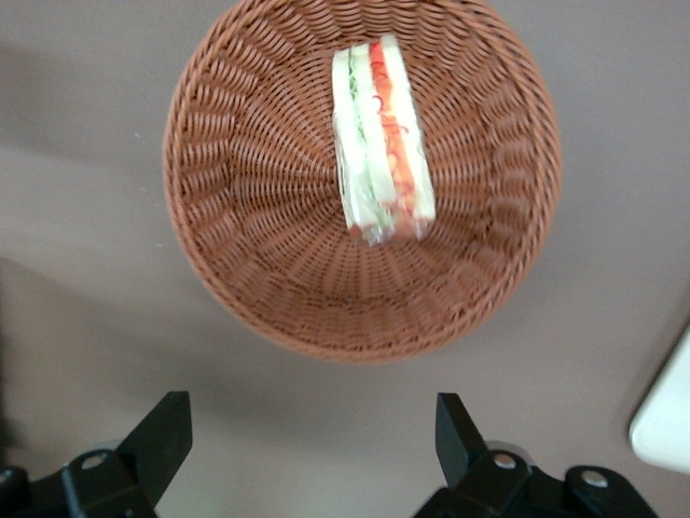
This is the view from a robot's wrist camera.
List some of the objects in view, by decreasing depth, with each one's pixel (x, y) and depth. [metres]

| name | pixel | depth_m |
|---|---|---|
| white plastic object | [660, 428] | 0.414 |
| brown wicker basket | [249, 160] | 0.350 |
| wrapped sandwich | [387, 193] | 0.244 |

